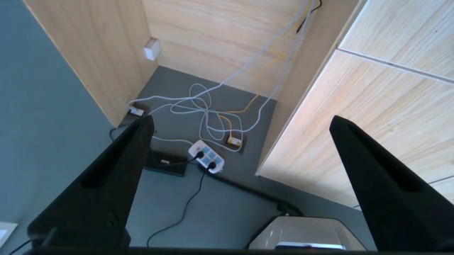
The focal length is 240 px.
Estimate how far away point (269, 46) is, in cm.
102.0
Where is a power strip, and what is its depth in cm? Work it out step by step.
Location: (207, 157)
Edges: (192, 145), (222, 170)
Apparent size = sqrt((222 - 192)**2 + (170 - 145)**2) = 39 px
Actual size ~ 18.3 cm
Depth = focal length * actual size / apparent size = 240 * 18.3 / 39 = 112.6 cm
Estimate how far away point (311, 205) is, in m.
1.069
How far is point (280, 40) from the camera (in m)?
0.984
